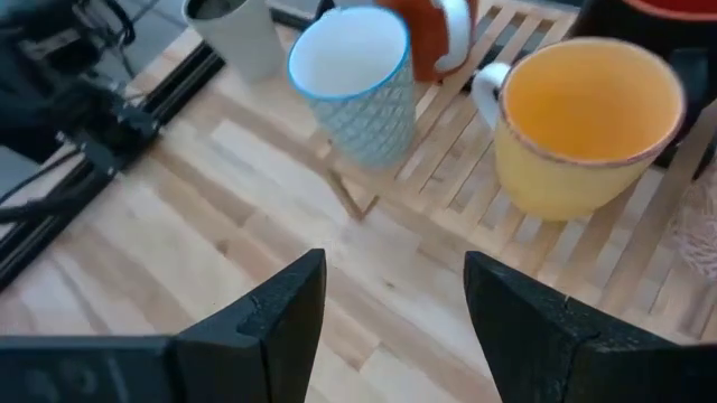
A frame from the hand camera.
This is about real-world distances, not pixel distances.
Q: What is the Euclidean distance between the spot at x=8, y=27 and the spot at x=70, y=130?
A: Approximately 15.1 inches.
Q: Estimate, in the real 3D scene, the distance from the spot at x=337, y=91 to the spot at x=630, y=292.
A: Approximately 9.1 inches.
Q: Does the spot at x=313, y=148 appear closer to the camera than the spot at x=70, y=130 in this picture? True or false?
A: True.
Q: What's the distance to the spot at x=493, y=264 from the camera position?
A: Approximately 3.7 inches.
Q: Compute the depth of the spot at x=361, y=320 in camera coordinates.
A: Approximately 17.2 inches.
